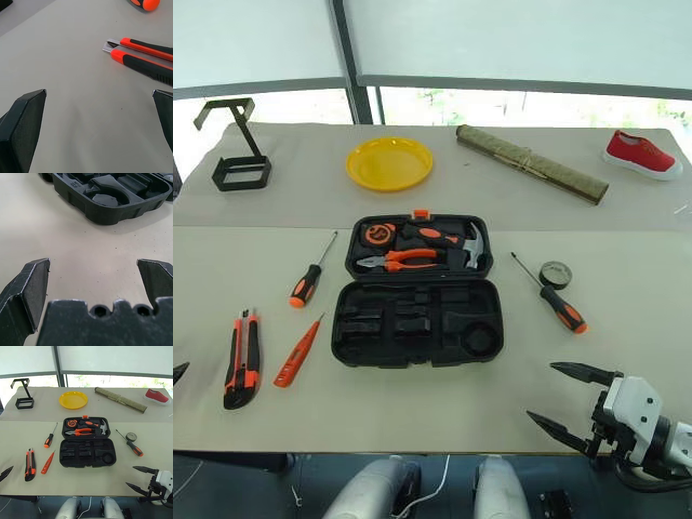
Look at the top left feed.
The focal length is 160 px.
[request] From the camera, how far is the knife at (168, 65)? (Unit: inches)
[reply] 5.7 in
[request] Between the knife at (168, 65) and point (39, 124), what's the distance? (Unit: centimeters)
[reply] 12.0 cm
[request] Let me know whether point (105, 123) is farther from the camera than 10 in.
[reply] no
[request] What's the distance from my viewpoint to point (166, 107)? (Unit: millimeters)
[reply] 87 mm
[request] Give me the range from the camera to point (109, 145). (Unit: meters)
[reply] 0.123 m
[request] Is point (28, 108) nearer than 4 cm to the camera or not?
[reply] no
